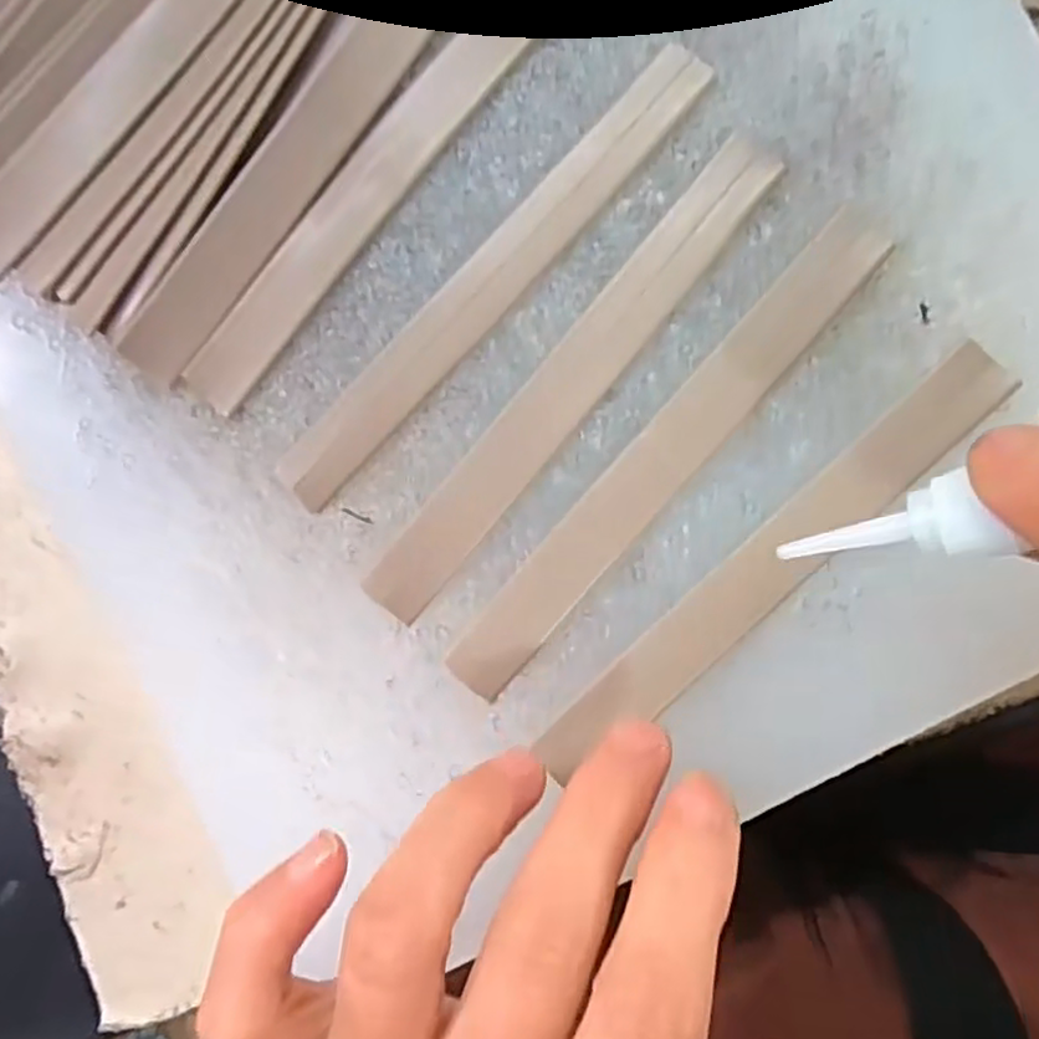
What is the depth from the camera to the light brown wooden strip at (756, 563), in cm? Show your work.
Edges: (548, 768), (995, 360)
Actual size parallel to the image plane ≈ 13.7 cm
Size in the image = √((995 - 548)² + (768 - 360)²) = 605 px
Focal length ≈ 800 px
Distance = focal length × actual size / size in the image = 800 × 13.7 / 605 = 18.1 cm
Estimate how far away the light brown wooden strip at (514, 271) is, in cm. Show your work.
Edges: (697, 62), (293, 492)
Actual size parallel to the image plane ≈ 13.7 cm
Size in the image = √((697 - 293)² + (492 - 62)²) = 590 px
Distance = focal length × actual size / size in the image = 800 × 13.7 / 590 = 18.6 cm
